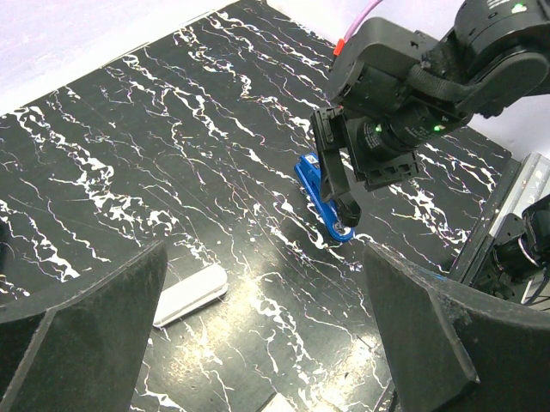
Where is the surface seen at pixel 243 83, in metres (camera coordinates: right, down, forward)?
(-0.049, -0.247, 0.664)

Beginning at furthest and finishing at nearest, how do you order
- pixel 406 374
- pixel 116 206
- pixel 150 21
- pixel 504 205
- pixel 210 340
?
pixel 150 21, pixel 504 205, pixel 116 206, pixel 210 340, pixel 406 374

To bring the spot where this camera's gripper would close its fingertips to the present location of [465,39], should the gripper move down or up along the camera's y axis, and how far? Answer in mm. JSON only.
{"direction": "up", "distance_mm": 146}

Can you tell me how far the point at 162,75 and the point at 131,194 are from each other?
274mm

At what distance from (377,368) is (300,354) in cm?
10.2

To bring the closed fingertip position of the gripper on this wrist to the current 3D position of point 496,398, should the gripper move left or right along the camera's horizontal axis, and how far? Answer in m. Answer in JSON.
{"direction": "right", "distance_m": 0.047}

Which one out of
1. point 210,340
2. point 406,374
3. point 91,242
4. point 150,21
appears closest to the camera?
point 406,374

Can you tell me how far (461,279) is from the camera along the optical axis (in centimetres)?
50.9

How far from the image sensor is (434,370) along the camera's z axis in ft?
0.282

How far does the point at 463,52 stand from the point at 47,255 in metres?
0.513

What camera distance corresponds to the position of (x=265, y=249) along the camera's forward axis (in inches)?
19.33

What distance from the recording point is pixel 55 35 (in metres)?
0.556

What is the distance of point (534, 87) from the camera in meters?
0.233

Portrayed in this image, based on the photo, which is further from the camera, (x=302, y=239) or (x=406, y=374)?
(x=302, y=239)

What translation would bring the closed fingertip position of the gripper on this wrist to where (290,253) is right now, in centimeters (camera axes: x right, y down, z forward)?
(3.4, 4.7, 34.3)

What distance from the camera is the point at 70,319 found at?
7.9 centimetres

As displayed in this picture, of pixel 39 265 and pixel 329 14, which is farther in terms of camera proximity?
pixel 329 14

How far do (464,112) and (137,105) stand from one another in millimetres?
524

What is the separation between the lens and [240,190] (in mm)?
535

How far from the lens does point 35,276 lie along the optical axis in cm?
42.6

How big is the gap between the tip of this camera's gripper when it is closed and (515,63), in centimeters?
21.3

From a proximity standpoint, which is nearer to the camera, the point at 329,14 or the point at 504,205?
the point at 504,205

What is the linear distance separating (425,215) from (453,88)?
0.351 meters

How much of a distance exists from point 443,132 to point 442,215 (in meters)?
0.317

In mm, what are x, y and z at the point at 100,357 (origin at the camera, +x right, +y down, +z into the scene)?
(-47, 42, 93)

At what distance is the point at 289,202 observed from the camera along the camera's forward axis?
537 mm

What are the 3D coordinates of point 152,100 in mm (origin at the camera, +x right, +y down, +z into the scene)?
(-210, -196, 607)
